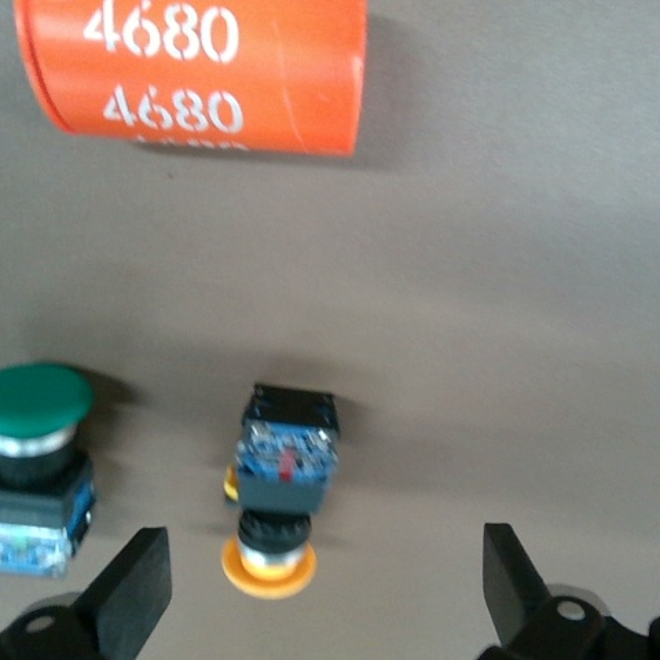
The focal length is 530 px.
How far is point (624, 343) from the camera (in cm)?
21.7
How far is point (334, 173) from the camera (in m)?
0.181
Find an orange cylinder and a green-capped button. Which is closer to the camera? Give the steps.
Orange cylinder: pixel (219, 74), depth ≈ 13.1 cm
Green-capped button: pixel (24, 399), depth ≈ 18.3 cm
Depths: 13.1 < 18.3
Closer to the camera: orange cylinder
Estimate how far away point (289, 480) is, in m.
0.196
